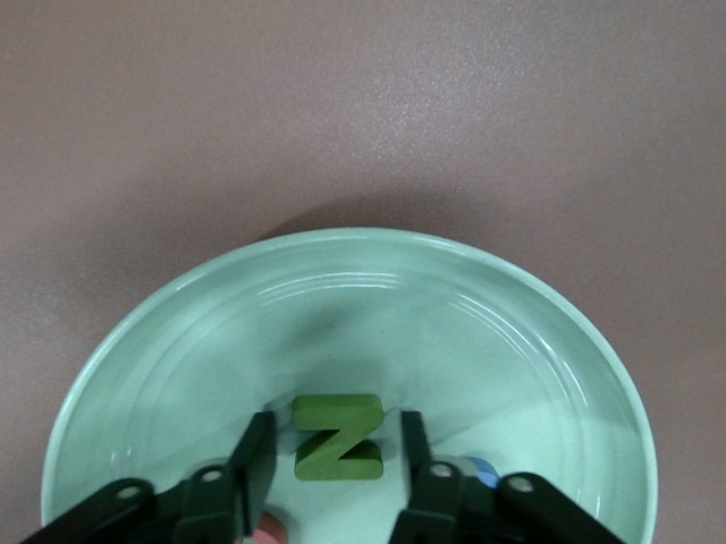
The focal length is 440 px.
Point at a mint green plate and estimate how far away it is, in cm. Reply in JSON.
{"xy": [422, 322], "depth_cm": 15.0}
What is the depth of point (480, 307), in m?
0.145
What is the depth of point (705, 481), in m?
0.174
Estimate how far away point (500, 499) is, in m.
0.104
